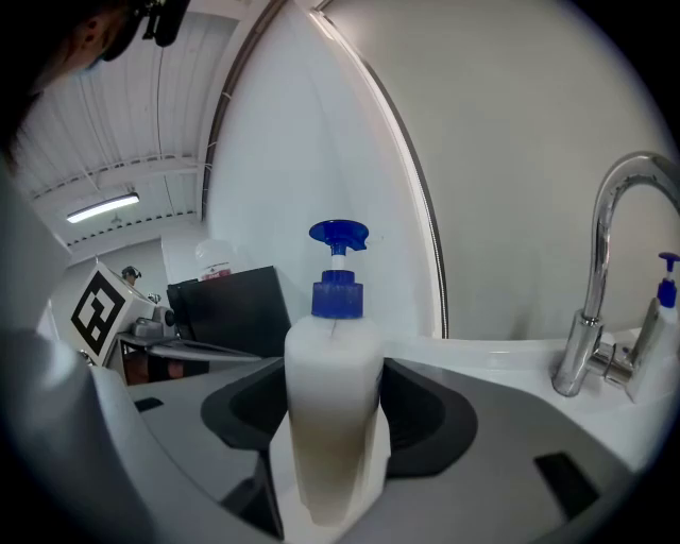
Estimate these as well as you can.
- The surface at column 427, row 307 or the bottle at column 334, row 393, farther from camera?
= surface at column 427, row 307
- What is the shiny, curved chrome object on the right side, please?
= A faucet
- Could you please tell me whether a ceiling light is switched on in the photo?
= Yes, it is on.
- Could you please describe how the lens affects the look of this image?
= The image has strong fisheye distortion, with curved lines and dark corners.
